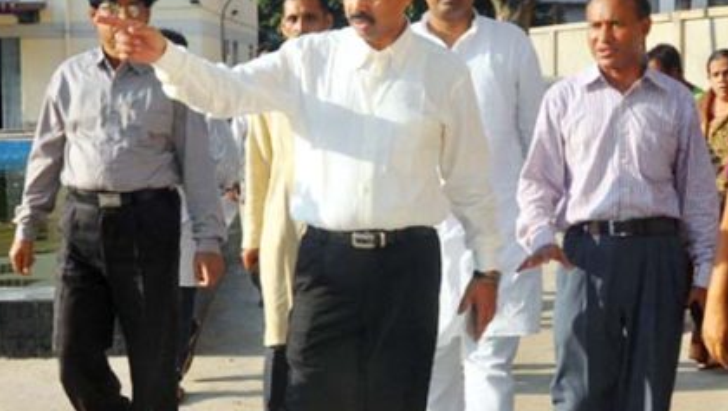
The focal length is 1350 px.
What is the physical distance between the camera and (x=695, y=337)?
7149 millimetres

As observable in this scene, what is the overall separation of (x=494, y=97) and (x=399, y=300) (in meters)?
1.27

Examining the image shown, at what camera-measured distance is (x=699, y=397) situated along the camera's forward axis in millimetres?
6602

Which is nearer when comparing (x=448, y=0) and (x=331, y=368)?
(x=331, y=368)

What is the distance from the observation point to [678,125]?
14.5ft

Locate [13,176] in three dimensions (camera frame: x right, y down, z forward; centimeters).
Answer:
(-521, -43, 2042)

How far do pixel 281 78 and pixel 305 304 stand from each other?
67cm

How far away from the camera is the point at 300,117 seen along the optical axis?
4.07 m

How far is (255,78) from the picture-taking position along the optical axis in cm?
395

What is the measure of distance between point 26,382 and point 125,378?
19.7 inches

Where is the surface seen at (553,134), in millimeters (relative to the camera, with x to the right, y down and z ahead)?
(649, -243, 4602)

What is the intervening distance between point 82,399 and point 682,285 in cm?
228

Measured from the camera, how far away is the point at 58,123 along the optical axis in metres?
5.14

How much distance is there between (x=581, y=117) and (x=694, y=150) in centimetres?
39

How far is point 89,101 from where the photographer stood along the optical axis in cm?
501

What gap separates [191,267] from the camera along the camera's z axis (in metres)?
6.05

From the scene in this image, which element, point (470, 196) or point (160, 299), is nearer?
point (470, 196)

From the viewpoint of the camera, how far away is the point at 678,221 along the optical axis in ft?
14.6

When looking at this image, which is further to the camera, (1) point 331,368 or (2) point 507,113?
(2) point 507,113

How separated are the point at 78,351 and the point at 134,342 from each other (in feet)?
0.69

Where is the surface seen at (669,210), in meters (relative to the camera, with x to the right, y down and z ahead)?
(1.01, 0.02, 4.41)
